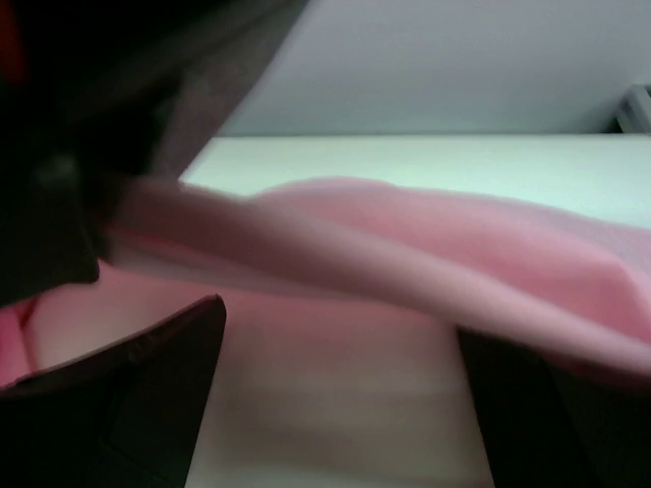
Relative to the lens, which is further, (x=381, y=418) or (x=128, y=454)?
(x=381, y=418)

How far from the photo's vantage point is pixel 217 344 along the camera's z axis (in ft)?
0.459

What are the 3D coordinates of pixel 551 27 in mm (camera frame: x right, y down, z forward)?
(169, -165, 300)

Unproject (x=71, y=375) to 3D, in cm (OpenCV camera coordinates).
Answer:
(-4.6, 2.3, 7.0)

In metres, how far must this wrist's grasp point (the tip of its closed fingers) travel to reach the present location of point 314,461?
0.055

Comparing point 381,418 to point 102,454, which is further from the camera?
point 381,418

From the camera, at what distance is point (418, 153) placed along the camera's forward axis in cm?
29.8

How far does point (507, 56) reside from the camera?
319 millimetres

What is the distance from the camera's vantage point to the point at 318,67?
1.092 ft

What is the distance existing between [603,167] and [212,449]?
0.308 metres

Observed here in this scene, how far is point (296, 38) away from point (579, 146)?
9.15 inches

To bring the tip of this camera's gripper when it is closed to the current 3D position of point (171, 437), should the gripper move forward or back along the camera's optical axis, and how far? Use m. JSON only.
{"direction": "back", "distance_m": 0.044}

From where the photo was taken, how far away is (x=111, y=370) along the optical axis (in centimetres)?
7.7

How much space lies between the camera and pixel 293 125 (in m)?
0.350

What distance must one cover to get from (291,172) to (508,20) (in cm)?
19.9

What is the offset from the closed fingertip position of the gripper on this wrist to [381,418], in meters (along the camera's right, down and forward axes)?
(0.016, 0.039, -0.018)

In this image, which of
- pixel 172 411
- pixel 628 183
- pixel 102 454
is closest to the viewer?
pixel 102 454

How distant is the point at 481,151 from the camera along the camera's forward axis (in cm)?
29.7

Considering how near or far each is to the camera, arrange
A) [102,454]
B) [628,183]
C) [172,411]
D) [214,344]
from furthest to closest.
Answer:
1. [628,183]
2. [214,344]
3. [172,411]
4. [102,454]

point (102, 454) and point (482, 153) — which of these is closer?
point (102, 454)

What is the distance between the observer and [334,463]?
126 millimetres

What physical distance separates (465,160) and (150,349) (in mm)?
261

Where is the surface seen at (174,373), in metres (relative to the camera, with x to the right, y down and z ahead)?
(-0.042, 0.035, 0.107)

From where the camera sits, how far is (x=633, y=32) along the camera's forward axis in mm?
301

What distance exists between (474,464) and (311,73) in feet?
1.013

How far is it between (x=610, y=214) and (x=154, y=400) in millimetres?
292

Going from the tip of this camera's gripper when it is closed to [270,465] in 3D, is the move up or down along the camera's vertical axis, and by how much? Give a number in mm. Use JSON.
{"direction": "down", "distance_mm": 51}
